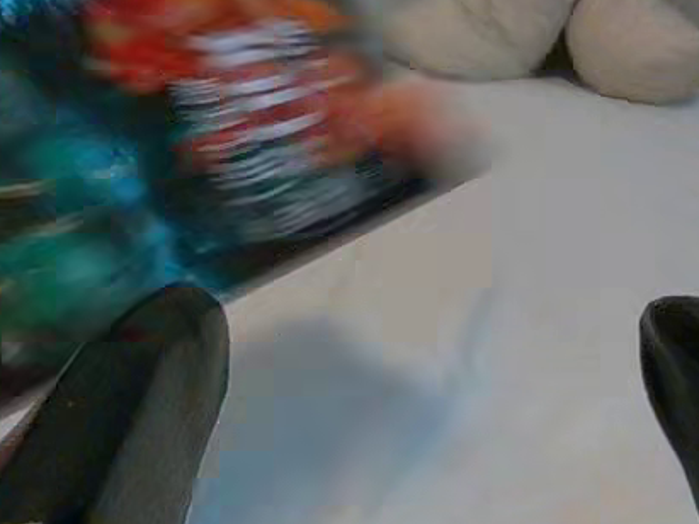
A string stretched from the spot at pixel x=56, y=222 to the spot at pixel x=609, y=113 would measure 78.9 cm.
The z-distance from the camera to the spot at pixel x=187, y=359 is 8.7 cm.
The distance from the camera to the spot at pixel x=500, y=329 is 43.3 cm.
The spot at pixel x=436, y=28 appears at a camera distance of 95.8 cm.
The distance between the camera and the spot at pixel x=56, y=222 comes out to 21.1 cm.
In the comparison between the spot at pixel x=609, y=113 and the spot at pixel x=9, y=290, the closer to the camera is the spot at pixel x=9, y=290.
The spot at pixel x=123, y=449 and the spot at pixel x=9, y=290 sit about 15.6 cm from each other.
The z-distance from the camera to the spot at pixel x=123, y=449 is 6.6 cm.
